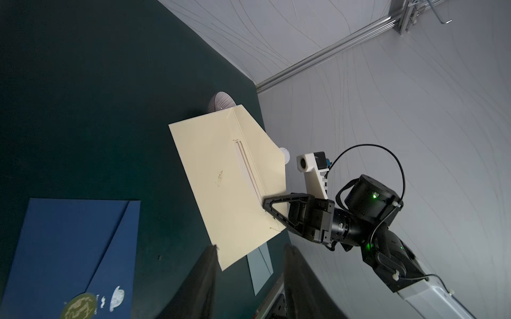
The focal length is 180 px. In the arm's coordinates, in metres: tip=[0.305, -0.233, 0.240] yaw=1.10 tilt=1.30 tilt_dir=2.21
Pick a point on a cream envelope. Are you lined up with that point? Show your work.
Cream envelope: pixel (231, 157)
Spot straight below the gripper: (76, 266)
Offset right in the picture ≈ 0.100 m
Offset up in the picture ≈ 0.142 m
Picture right, in the arm's axes = (cos(yaw), sin(yaw)) = (cos(1.10), sin(1.10)) = (0.454, 0.891)
Picture up, in the arm's axes = (-sin(yaw), cos(yaw)) = (-0.891, 0.454)
Move = offset right × picture right + offset up × picture up = 0.100 × (0.454, 0.891) + 0.142 × (-0.891, 0.454) = (-0.081, 0.154) m
Target = tip + move = (0.305, -0.233) + (-0.081, 0.154) = (0.224, -0.079) m
Length of the move = √((-0.081)² + 0.154²) = 0.174 m
Lined up (within 0.02 m)? 0.174 ≥ 0.02, so no
